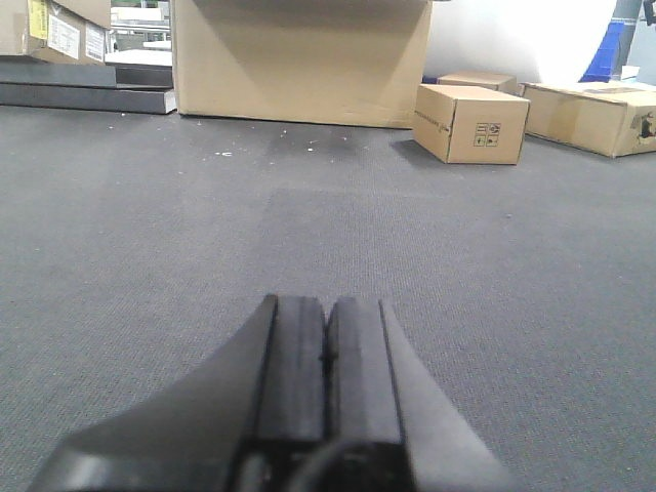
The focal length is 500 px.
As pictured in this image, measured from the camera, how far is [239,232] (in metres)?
0.48

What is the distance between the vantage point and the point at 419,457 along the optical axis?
0.07 meters

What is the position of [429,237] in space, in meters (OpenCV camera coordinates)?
(0.112, 0.014, 0.500)

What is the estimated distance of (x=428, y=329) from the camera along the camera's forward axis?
355mm

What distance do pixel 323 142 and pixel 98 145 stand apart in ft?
1.08

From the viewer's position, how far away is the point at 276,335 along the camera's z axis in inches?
4.01

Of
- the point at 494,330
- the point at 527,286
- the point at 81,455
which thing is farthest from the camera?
the point at 527,286

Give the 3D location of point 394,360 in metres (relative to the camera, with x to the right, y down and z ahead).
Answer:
(0.015, 0.025, 0.094)

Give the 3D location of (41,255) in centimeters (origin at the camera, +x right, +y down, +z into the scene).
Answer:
(-22.5, 2.7, 41.9)

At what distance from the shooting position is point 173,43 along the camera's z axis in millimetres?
862

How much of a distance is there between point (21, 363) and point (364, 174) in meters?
0.47

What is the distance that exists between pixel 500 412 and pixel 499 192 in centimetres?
39.9

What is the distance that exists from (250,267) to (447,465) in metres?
0.36

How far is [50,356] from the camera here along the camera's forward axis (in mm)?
305

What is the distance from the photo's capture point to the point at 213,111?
0.91 m

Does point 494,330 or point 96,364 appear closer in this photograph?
point 96,364

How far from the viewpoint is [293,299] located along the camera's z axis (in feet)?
0.38

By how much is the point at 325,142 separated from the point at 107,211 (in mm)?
389

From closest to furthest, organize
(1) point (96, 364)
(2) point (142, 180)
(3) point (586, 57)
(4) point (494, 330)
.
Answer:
1. (1) point (96, 364)
2. (4) point (494, 330)
3. (2) point (142, 180)
4. (3) point (586, 57)

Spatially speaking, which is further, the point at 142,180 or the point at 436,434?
the point at 142,180

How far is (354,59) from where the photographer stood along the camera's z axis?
2.917 ft

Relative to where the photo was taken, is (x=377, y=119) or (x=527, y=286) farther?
(x=377, y=119)

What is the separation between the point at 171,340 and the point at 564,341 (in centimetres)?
26.4
